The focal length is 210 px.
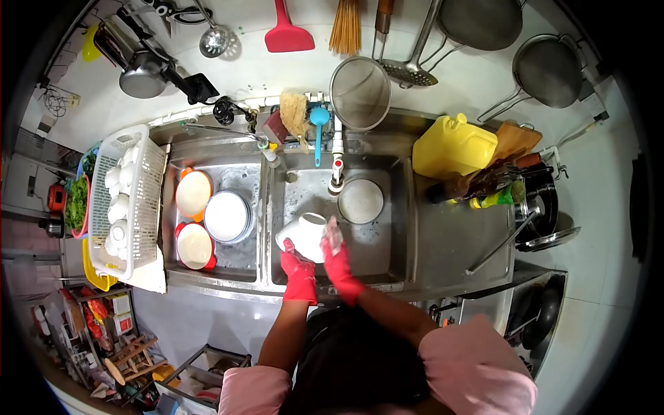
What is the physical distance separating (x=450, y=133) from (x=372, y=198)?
1.665 feet

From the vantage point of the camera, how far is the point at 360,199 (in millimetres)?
909

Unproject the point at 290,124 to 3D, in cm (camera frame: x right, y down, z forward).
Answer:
(-9.3, -23.8, 55.9)

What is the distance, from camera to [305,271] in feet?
1.689

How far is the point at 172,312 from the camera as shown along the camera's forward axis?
1.471 metres

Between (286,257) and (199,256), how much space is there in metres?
0.535

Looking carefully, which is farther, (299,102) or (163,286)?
(163,286)

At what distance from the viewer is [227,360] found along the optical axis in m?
1.274

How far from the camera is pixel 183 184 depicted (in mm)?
811

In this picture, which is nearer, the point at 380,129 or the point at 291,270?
the point at 291,270

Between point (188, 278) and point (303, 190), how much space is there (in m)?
0.605

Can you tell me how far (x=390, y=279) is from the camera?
816 millimetres

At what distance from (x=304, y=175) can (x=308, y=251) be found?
1.419 feet

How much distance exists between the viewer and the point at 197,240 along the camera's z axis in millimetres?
835

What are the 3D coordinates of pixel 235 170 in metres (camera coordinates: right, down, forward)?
(-0.366, -0.163, 0.824)

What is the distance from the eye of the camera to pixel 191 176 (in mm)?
810

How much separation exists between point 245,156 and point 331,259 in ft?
1.663

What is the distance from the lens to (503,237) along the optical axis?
27.26 inches

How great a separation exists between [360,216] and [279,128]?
0.519m

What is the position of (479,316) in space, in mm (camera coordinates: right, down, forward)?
(292, 200, 278)
